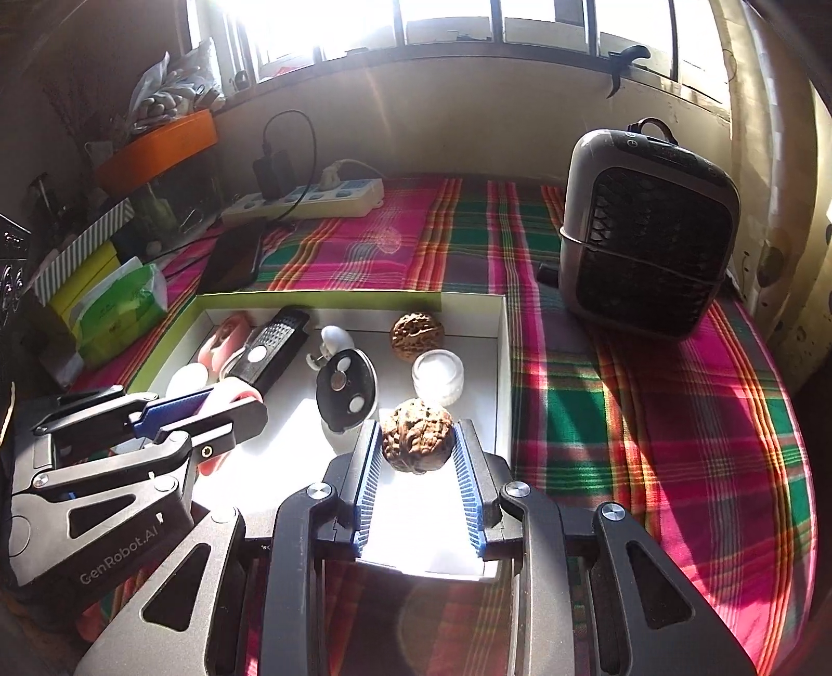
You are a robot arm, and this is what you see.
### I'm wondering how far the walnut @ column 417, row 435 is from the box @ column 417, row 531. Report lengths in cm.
5.8 centimetres

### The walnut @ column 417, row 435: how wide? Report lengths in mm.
26 millimetres

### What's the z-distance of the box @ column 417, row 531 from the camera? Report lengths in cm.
12.9 centimetres

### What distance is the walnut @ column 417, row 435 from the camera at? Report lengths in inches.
4.2 inches

